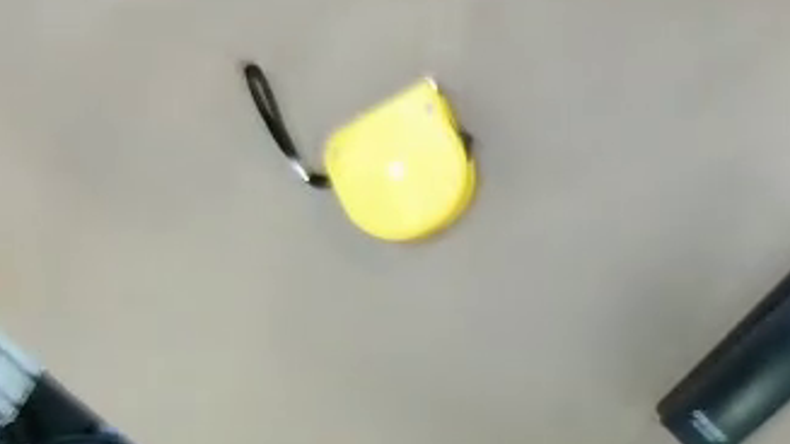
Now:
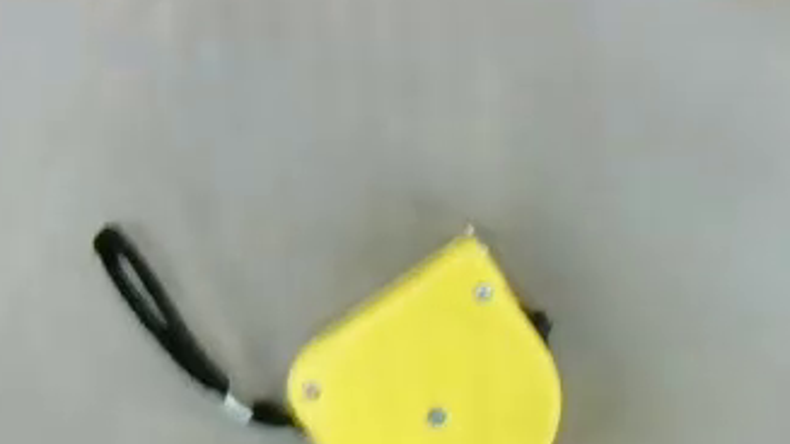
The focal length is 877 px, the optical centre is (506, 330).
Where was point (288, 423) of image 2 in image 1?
[326, 182]
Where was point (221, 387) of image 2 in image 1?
[294, 157]
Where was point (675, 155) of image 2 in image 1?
[562, 57]
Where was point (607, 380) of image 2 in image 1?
[510, 185]
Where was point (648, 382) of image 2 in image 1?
[535, 191]
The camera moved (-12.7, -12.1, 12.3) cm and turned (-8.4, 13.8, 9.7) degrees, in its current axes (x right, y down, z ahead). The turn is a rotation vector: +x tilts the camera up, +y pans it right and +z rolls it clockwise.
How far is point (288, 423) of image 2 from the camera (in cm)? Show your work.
Match in image 1: (326, 182)
Lens distortion: small
Corrected for the turn = (326, 182) rotated by (8.4, -13.8, -9.7) degrees = (41, 82)
Parallax in y = 82 - 423 = -341 px
Pixels from centre = 82 - 330 = -248 px
Depth = (focal length * move down - pixels from centre * move ahead) / parallax = (877 * (-12.1) - (-248) * 12.3) / (-341) = (-10611.7 - (-3050.4)) / (-341) = -7561.3 / (-341) = 22.2 cm
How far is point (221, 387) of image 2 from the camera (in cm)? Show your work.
Match in image 1: (294, 157)
Lens distortion: too large to triangulate
Estimated depth: about 21.3 cm
